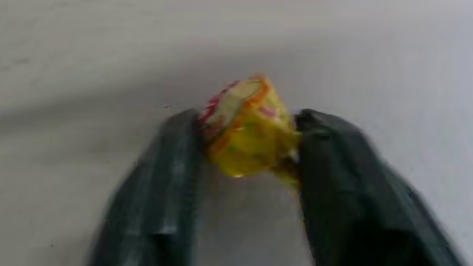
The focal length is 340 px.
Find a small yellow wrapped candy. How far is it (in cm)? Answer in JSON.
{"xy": [245, 127], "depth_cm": 8.8}
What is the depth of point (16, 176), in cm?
8.1
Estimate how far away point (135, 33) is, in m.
0.109
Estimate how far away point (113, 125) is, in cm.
9.4
